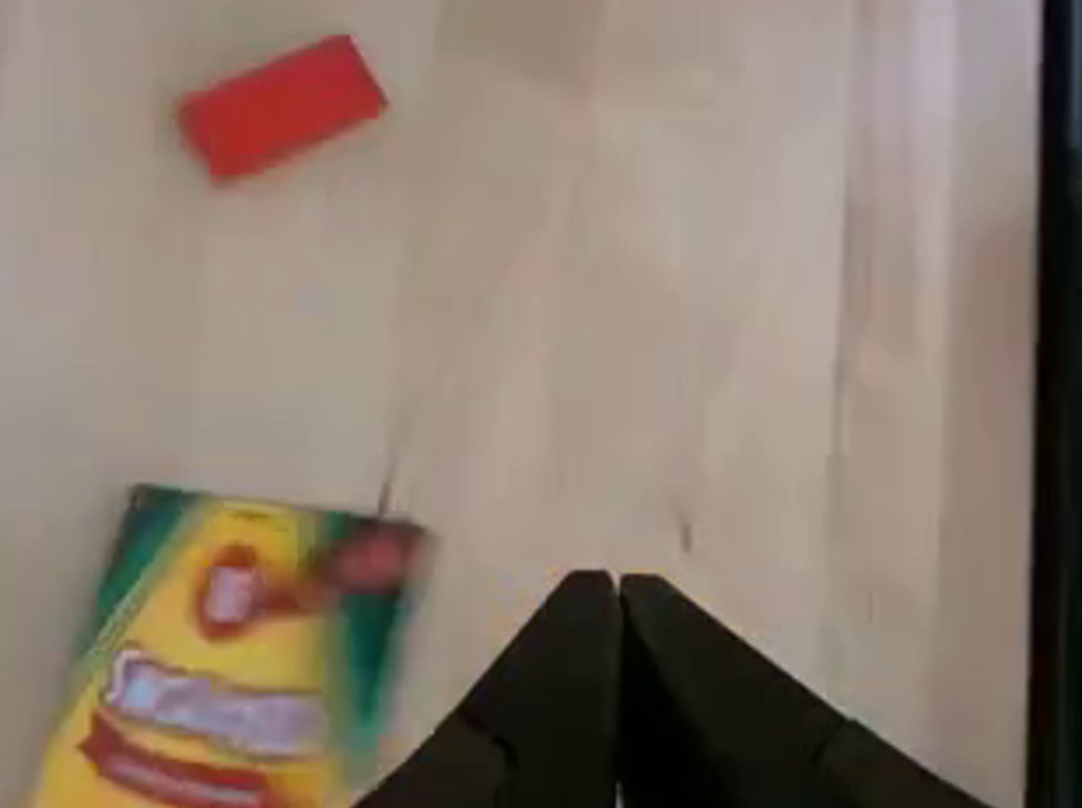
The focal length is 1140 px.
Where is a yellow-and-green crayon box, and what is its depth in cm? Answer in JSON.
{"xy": [229, 680], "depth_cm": 24.2}
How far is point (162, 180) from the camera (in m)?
0.250
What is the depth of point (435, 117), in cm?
28.7
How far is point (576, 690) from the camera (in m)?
0.078
